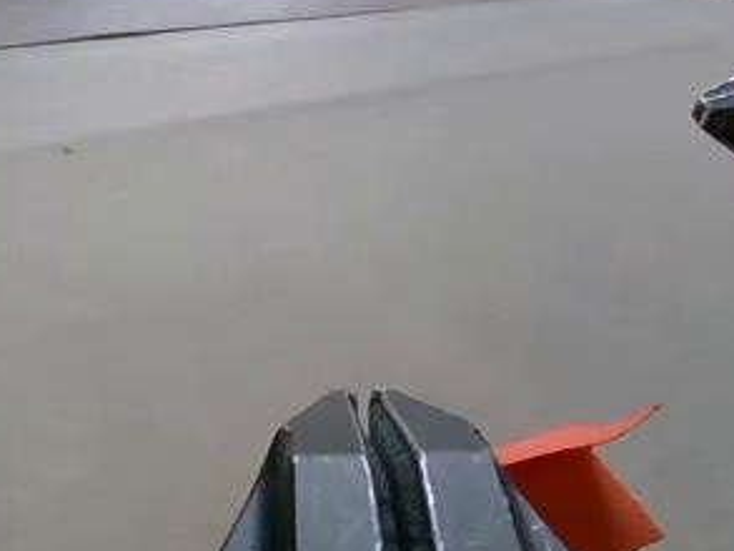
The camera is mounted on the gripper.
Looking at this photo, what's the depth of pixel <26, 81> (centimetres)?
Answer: about 32.5 cm
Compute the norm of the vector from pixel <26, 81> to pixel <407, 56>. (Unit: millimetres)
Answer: about 165 mm
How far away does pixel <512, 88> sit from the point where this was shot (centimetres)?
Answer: about 43.0 cm
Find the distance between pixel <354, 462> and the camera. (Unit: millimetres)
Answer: about 75 mm
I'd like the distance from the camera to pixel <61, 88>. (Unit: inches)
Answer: about 12.9 in
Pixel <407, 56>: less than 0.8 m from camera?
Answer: yes
